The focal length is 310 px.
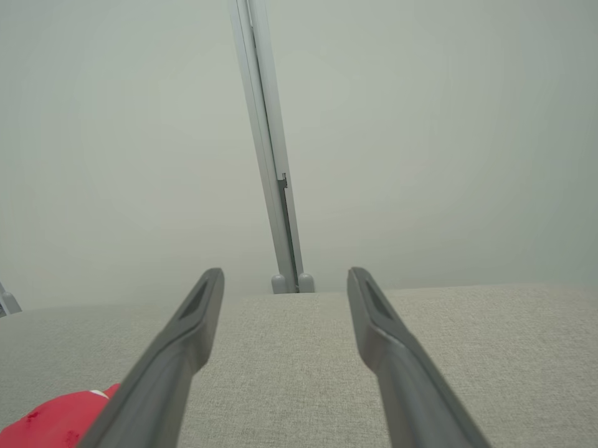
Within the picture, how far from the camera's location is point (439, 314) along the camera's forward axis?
377mm

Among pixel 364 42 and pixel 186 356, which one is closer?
pixel 186 356

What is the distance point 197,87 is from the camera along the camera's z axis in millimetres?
668

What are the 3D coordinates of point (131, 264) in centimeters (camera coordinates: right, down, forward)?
(-47.8, 11.4, 83.9)

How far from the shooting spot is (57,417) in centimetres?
21.9

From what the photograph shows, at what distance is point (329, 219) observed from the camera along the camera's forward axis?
28.74 inches

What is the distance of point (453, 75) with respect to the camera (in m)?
0.605

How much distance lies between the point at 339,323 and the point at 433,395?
0.332 metres

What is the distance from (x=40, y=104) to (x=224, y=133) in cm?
46.5

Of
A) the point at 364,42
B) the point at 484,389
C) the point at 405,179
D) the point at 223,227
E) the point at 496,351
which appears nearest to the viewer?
the point at 484,389

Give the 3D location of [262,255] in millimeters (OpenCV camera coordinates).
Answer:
(-94, 82, 783)

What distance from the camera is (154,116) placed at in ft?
2.285

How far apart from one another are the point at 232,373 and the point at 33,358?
0.302m

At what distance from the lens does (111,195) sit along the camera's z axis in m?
0.773

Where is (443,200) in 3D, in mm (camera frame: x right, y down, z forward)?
(308, -49, 681)

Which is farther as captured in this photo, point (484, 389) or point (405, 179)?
point (405, 179)

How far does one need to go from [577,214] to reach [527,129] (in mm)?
214

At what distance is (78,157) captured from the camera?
2.453ft

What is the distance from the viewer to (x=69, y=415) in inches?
8.54

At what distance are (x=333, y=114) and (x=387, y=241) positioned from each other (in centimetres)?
30.7

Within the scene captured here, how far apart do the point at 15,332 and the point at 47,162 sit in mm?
486

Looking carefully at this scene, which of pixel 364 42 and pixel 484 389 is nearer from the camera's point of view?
pixel 484 389

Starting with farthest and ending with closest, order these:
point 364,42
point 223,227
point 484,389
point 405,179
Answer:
point 223,227 > point 405,179 > point 364,42 > point 484,389
